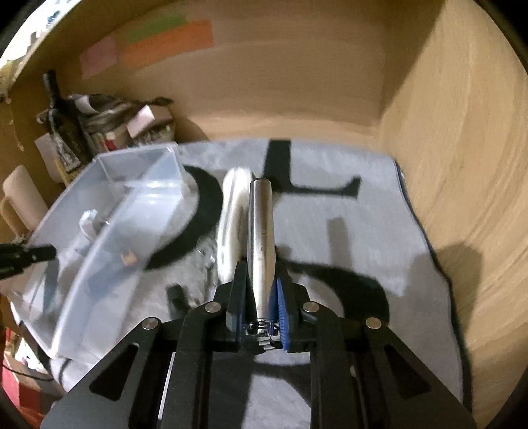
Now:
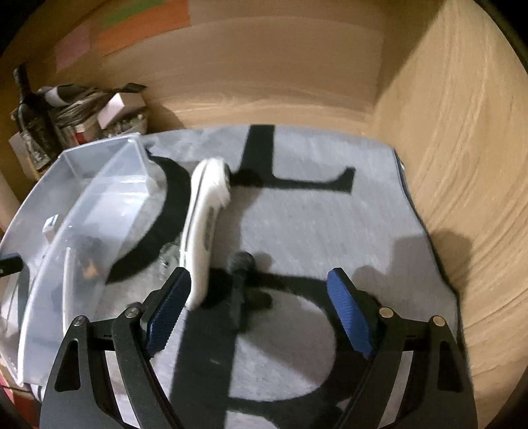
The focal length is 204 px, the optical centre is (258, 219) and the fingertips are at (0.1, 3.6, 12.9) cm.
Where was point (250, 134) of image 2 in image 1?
[269, 146]
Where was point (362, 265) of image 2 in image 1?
[366, 256]
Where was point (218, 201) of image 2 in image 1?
[247, 203]
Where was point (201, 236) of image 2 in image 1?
[235, 231]
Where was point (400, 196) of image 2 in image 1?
[400, 200]
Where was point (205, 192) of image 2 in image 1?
[236, 196]
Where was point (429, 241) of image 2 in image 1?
[424, 237]
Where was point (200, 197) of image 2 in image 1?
[233, 200]
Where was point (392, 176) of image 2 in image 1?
[393, 183]
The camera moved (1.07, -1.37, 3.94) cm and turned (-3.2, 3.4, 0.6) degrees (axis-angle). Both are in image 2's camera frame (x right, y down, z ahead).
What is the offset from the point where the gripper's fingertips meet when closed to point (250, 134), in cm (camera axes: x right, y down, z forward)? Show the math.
In image 1: (269, 146)
Lens distortion: small
With the camera's turn undone = (269, 146) rotated by (3.2, -3.4, -0.6) degrees = (256, 133)
Disparity in x = 256 - 250 = 6 px, too small to triangulate
Depth ~ 29.3 cm
Right of the camera ~ -1.2 cm
Down from the camera ~ -13.0 cm
From the fingertips = (right, down, depth) - fingertips = (-1.2, -13.0, 29.3) - (0.1, 3.6, 12.9) = (-1.3, -16.6, 16.4) cm
Between the fingers? no
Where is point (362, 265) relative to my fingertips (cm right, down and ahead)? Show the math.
In image 1: (366, 256)
Lens distortion: significant, but it mostly cancels in the depth
With the camera's turn undone = (366, 256) rotated by (3.2, -3.4, -0.6) degrees = (350, 242)
Disparity in y = 242 - 265 = -23 px
Pixels from centre = 242 - 219 = 23 px
Depth = (focal length * move down - pixels from centre * move ahead) / disparity = (204 * (-1.37) - 23 * 3.94) / (-23) = (-279.48 - 90.62) / (-23) = -370.1 / (-23) = 16.1 cm
Right of the camera ~ 9.3 cm
Down from the camera ~ 4.1 cm
From the fingertips = (right, down, depth) - fingertips = (9.3, 4.1, 16.1) - (0.1, 3.6, 12.9) = (9.2, 0.5, 3.2) cm
Between the fingers? no
